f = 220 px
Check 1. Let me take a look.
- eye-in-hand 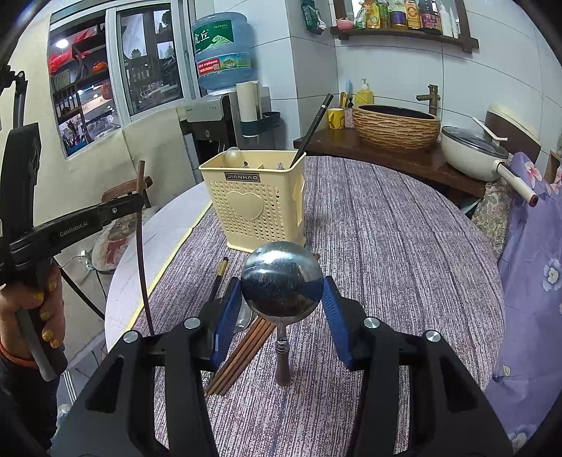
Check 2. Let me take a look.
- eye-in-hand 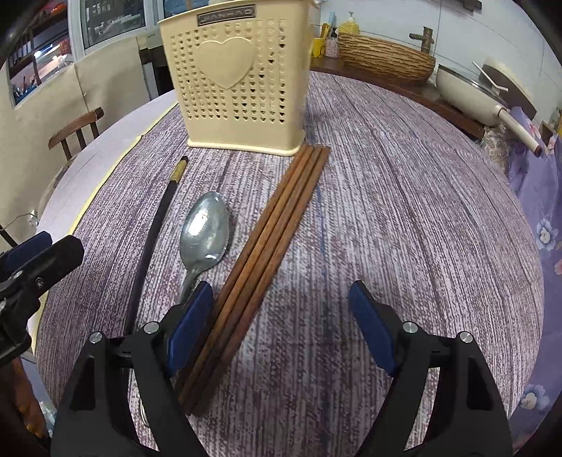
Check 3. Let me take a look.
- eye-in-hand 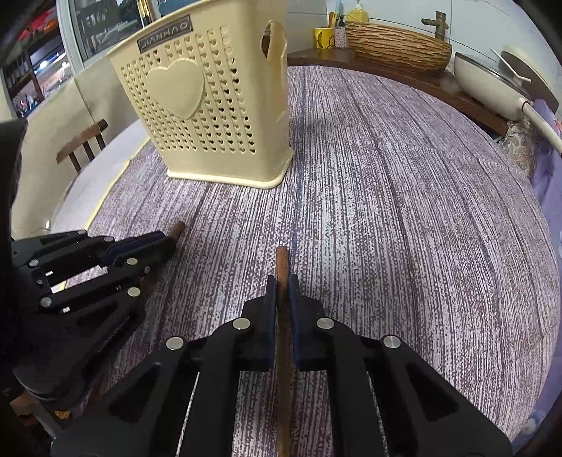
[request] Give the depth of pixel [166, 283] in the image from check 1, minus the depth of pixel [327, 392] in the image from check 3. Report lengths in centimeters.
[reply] 22.7 cm.
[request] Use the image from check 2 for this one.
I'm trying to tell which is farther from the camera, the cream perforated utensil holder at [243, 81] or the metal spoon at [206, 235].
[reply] The cream perforated utensil holder.
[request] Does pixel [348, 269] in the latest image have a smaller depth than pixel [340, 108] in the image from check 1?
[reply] Yes.
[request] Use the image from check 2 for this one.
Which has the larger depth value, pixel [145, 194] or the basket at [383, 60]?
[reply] The basket at [383, 60].
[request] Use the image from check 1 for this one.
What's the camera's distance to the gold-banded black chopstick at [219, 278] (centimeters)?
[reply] ~31.7 cm.
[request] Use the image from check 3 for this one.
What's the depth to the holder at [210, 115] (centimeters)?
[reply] ~13.5 cm.
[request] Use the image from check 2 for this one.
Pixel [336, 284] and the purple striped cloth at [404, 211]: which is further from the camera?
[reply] The purple striped cloth at [404, 211].
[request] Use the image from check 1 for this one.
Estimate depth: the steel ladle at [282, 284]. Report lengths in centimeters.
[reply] ~11.0 cm.
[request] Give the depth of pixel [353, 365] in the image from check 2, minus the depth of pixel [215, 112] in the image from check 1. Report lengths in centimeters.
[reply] -66.8 cm.
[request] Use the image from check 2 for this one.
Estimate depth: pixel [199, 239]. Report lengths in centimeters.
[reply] ~12.6 cm.
